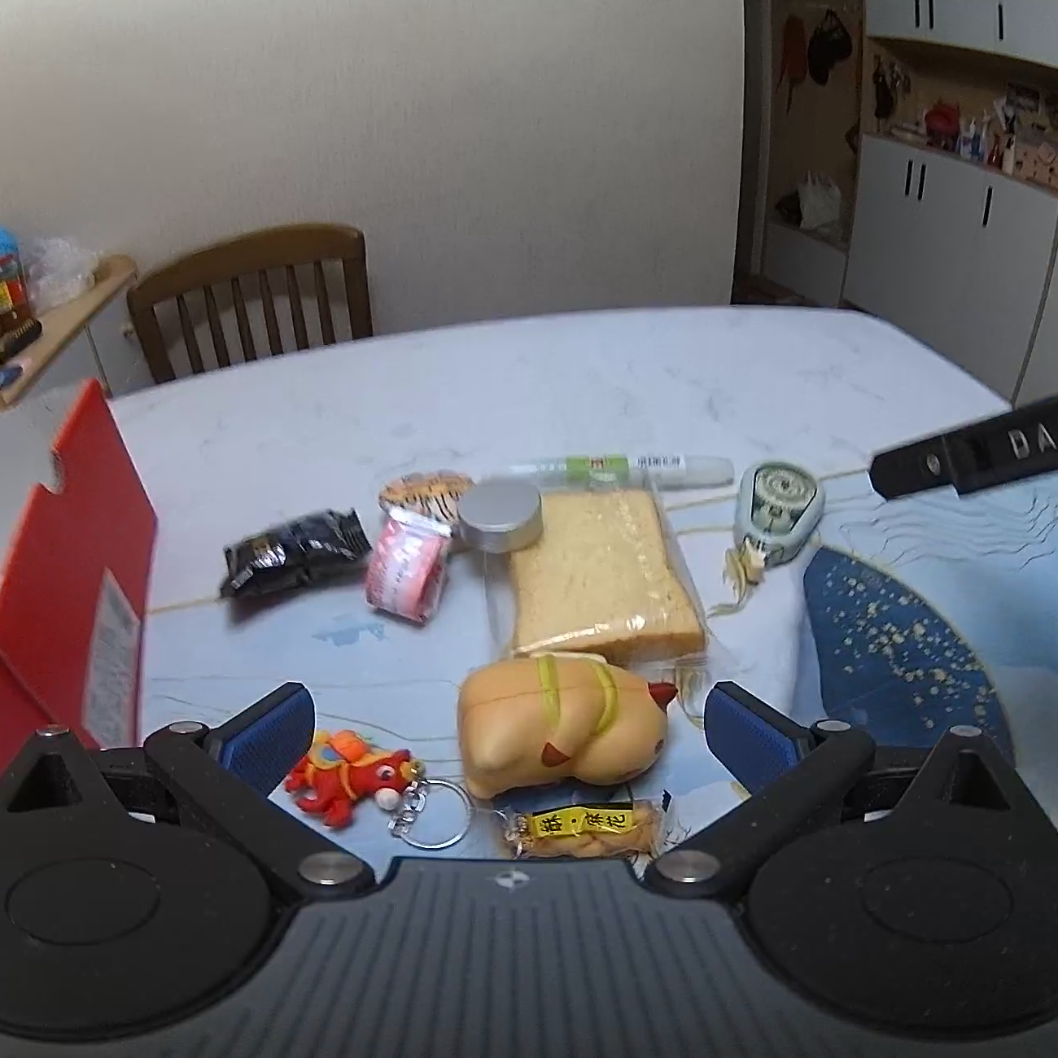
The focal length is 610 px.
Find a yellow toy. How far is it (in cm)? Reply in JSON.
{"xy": [546, 718], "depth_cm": 18.8}
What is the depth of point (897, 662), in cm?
24.4
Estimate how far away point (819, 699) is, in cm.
23.5
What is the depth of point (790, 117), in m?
2.27
